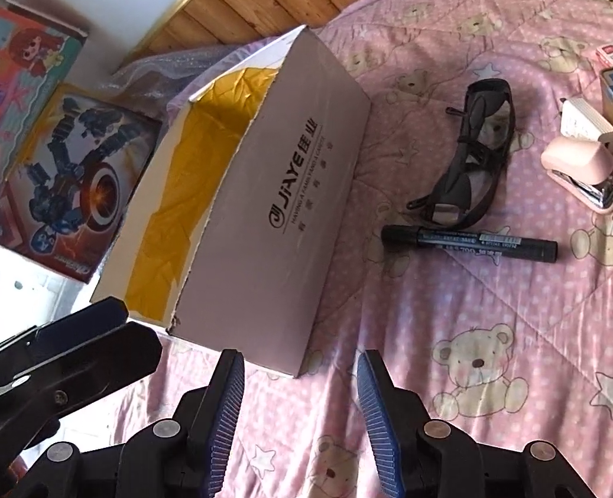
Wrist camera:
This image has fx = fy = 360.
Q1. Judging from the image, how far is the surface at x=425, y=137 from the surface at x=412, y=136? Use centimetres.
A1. 1.5 cm.

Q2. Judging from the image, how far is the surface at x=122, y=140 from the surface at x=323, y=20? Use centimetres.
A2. 55.1 cm.

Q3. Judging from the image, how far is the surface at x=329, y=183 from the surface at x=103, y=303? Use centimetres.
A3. 21.2 cm.

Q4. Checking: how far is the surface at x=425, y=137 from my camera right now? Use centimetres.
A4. 30.7 cm.

